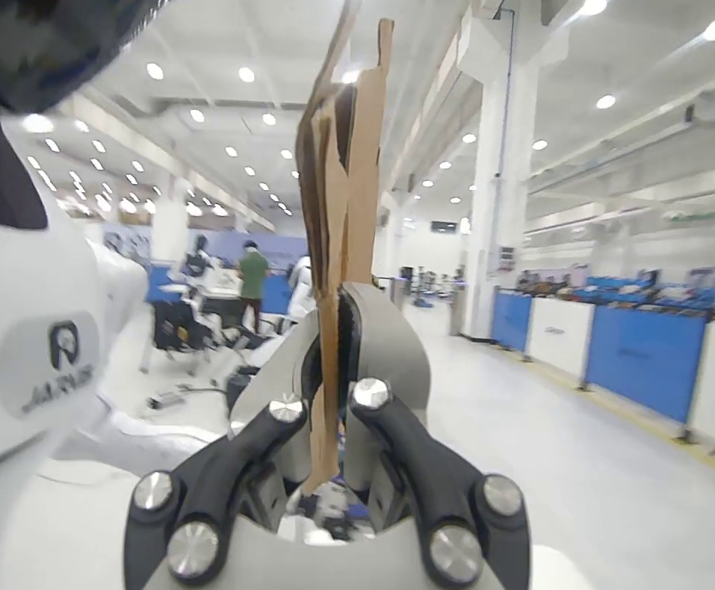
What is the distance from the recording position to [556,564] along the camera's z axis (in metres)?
0.764

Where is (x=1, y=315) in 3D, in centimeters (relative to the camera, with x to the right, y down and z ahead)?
(-18.6, 1.0, 16.3)

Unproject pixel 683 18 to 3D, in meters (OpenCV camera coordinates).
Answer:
(3.161, -2.673, 3.539)

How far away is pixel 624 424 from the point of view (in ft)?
12.132

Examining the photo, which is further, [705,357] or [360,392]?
[705,357]

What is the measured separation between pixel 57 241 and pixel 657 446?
171.06 inches

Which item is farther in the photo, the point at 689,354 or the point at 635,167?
the point at 635,167

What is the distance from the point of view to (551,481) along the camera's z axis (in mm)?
2432

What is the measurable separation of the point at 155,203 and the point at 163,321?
11.363 feet

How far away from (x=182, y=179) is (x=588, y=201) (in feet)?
22.954

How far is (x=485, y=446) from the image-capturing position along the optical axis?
2839 millimetres

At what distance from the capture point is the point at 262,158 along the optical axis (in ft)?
22.263

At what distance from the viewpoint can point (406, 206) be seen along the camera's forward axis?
692.0 cm

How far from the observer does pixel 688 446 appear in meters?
3.302

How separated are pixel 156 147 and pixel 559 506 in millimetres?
7162

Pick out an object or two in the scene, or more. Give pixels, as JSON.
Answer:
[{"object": "carton", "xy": [340, 177]}]

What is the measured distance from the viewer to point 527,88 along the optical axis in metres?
4.254

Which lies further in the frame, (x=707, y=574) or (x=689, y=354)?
(x=689, y=354)
